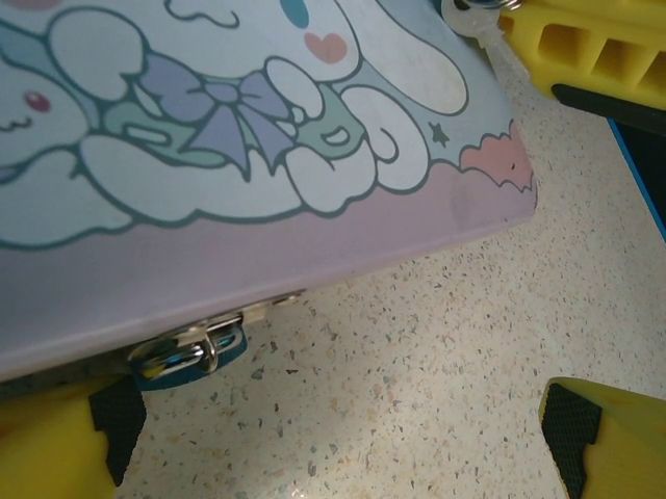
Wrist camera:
Centering the claw on the padlock at (193, 348) means moving it 32 mm left and 14 mm up.
